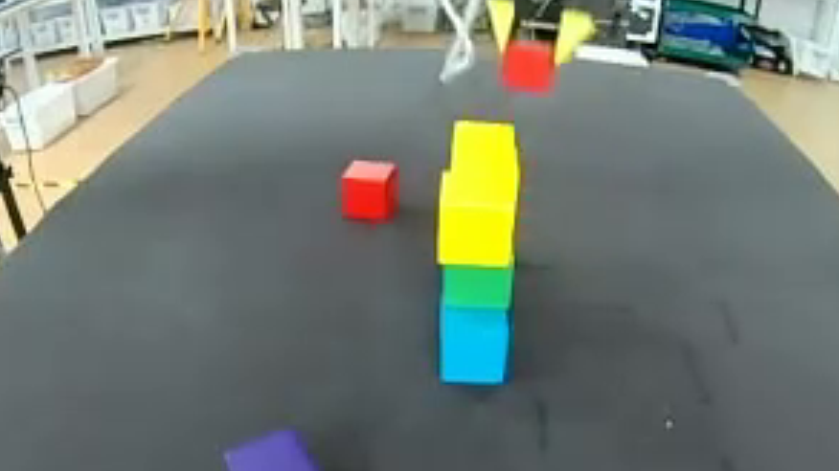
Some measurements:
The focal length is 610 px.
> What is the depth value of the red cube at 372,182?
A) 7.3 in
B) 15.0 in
B) 15.0 in
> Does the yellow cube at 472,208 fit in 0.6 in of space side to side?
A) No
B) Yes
A) No
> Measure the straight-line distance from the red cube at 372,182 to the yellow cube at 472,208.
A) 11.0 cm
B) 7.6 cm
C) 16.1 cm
C) 16.1 cm
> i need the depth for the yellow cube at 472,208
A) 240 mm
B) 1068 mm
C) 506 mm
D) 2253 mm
A) 240 mm
